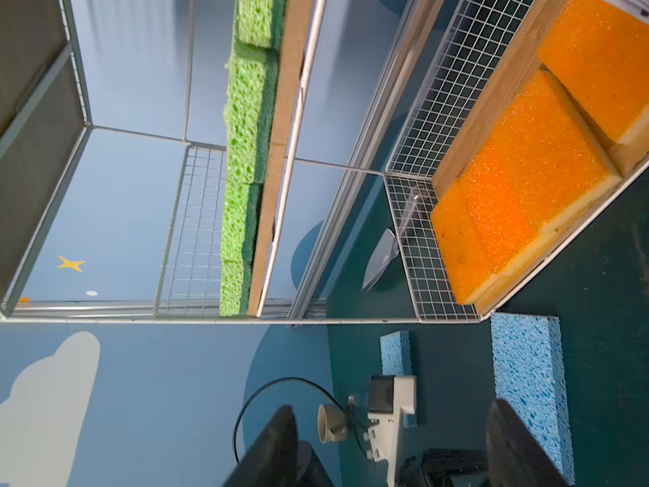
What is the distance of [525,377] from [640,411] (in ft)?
0.315

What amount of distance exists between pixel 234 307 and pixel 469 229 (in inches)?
9.31

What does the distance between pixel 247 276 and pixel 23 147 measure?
17.7cm

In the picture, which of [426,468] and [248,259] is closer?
[248,259]

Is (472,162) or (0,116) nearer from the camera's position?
(0,116)

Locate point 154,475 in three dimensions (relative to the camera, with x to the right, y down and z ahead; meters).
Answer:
(-0.323, 0.424, 0.865)

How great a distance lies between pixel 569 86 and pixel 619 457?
257 mm

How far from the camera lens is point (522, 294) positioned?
13.73 inches

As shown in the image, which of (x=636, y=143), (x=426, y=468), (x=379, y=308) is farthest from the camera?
(x=379, y=308)

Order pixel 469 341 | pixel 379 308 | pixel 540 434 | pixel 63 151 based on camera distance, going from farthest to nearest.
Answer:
pixel 379 308 > pixel 469 341 > pixel 63 151 > pixel 540 434

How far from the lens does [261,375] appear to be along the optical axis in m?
0.999

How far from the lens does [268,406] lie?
965 mm

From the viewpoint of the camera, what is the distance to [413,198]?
50.7 centimetres

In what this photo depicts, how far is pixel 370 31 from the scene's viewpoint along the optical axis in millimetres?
475

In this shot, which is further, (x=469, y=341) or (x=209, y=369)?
(x=209, y=369)

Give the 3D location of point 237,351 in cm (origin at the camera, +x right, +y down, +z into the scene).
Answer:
(-20.5, 24.2, 101.8)

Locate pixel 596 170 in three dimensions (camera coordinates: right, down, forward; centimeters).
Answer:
(19.1, -4.8, 23.7)

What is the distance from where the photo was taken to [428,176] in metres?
0.501

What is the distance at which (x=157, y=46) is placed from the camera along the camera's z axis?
48.4 cm

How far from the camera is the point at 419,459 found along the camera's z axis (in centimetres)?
35.2

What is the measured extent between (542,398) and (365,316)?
0.470m

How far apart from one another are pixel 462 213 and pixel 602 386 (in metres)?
0.193

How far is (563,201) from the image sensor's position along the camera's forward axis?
0.854 feet
